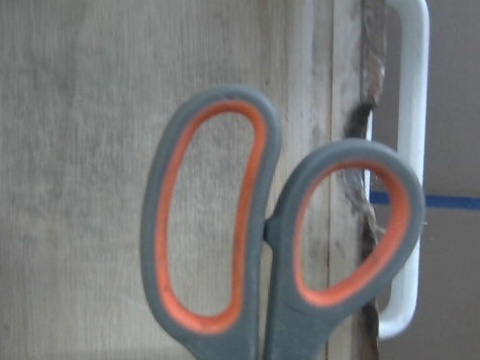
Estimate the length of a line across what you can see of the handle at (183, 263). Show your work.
True span ≈ 3.6 cm
Edge pixels: (140, 260), (259, 271)
Span in pixels = √((259 − 140)² + (271 − 260)²) = 120 px
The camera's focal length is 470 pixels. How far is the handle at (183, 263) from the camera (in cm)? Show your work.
Depth = focal length × true span / span in pixels = 470 × 3.6 / 120 = 14.1 cm
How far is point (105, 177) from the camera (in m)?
0.24
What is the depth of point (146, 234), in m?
0.14
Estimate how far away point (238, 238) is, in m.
0.14
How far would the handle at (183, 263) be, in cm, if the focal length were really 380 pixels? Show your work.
Depth = focal length × true span / span in pixels = 380 × 3.6 / 120 = 11.4 cm
